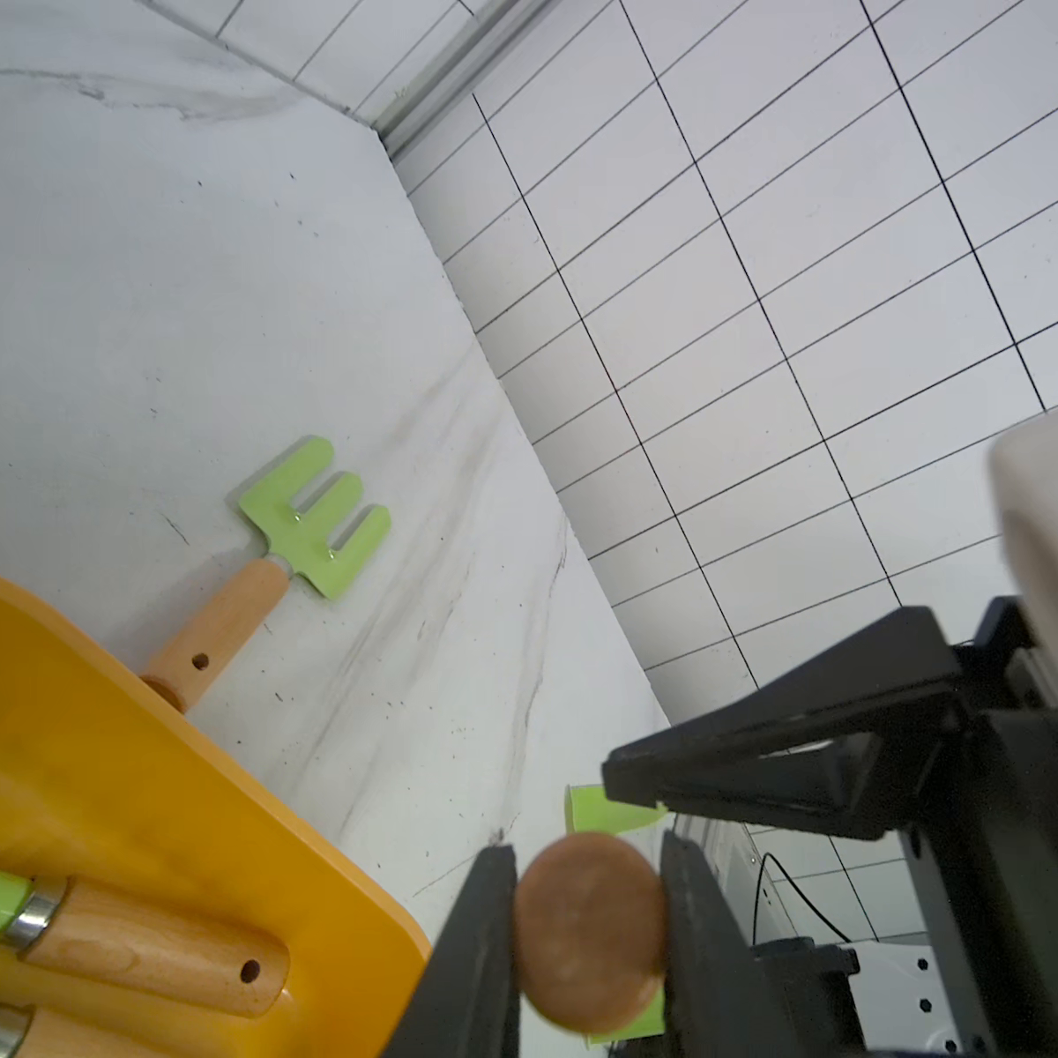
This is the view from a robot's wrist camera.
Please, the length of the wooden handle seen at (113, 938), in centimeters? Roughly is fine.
The physical length of the wooden handle seen at (113, 938) comes to roughly 8 centimeters.
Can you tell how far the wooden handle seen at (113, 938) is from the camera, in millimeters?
The wooden handle seen at (113, 938) sits 182 millimeters from the camera.
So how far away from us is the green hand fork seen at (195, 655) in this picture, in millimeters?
The range from the camera to the green hand fork seen at (195, 655) is 234 millimeters.
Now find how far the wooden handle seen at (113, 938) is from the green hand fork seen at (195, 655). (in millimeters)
The Euclidean distance from the green hand fork seen at (195, 655) to the wooden handle seen at (113, 938) measures 88 millimeters.
